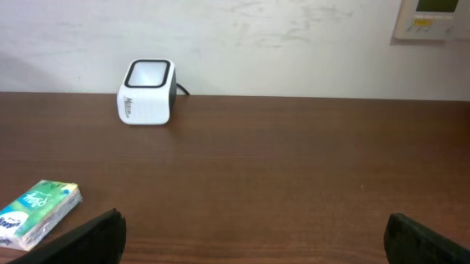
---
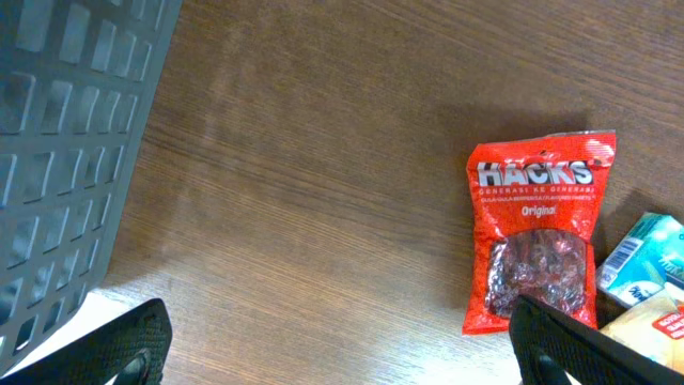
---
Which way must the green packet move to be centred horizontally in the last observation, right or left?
Left
